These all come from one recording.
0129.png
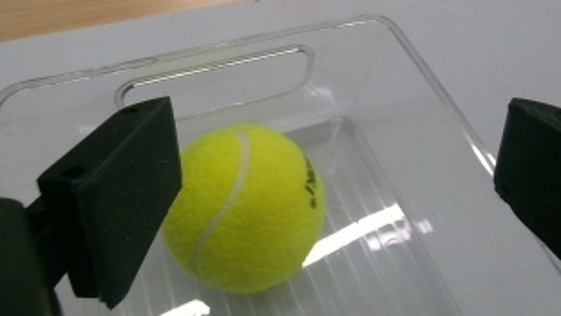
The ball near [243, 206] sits 13.9 cm from the camera.
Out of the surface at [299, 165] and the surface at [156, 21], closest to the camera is the surface at [299, 165].
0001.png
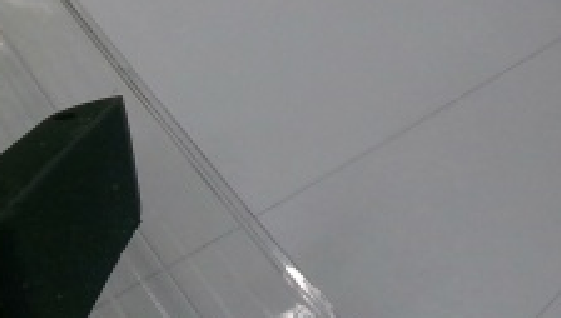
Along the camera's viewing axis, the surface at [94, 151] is 8.5 cm out.
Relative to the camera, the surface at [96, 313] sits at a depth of 16.9 cm.
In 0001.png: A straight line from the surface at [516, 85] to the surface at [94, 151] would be 24.3 cm long.
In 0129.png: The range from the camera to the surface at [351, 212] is 20.3 cm.
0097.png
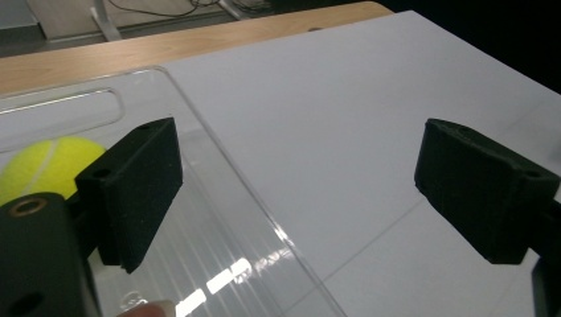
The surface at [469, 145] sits 7.7 cm from the camera.
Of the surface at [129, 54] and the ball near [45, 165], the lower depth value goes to the ball near [45, 165].
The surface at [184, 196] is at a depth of 22.9 cm.
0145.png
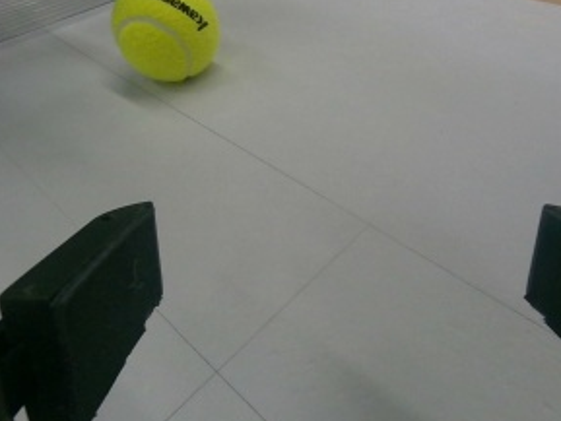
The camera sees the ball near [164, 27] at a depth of 25.5 cm.
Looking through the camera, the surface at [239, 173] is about 23.1 cm away.
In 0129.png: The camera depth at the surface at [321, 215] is 15.3 cm.
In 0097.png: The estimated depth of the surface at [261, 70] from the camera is 36.4 cm.
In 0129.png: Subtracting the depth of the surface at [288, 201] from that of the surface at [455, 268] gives 4.9 cm.
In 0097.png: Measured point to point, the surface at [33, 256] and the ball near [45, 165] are 13.9 cm apart.
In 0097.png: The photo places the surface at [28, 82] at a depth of 31.9 cm.
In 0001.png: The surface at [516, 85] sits 27.2 cm from the camera.
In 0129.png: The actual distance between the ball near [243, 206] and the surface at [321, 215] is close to 3.3 cm.
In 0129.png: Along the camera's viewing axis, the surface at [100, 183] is 6.9 cm out.
